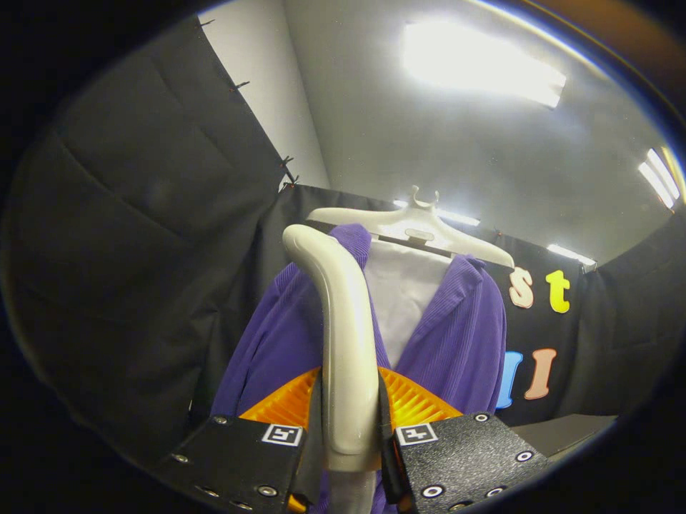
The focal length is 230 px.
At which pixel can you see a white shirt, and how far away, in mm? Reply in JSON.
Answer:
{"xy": [404, 296], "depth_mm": 311}

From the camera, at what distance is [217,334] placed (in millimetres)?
679

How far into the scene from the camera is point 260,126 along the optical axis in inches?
38.21

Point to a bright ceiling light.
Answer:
[482, 64]

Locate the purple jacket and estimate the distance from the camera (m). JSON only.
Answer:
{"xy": [457, 336], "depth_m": 0.254}

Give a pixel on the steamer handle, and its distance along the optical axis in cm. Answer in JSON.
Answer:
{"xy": [346, 357], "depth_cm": 10.8}

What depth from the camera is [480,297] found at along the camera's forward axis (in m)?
0.287

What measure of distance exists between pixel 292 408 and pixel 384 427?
0.041m

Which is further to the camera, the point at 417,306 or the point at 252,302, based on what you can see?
the point at 252,302

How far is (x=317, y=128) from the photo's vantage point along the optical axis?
92.23 inches

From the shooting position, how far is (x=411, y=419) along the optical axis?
71mm

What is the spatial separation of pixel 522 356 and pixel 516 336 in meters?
0.110

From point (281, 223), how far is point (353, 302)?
95.2cm

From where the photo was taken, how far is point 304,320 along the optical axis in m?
0.270

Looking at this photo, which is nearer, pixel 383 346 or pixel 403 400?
pixel 403 400

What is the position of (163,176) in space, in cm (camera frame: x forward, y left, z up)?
(53.1, 56.1, 29.5)

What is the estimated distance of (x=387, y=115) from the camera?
1899mm

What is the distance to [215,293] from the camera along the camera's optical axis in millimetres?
731

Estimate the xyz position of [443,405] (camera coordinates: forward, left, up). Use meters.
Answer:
(0.076, -0.044, -0.075)

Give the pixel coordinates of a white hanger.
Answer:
(414, 225)

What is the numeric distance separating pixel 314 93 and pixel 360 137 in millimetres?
795

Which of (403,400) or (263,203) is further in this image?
(263,203)
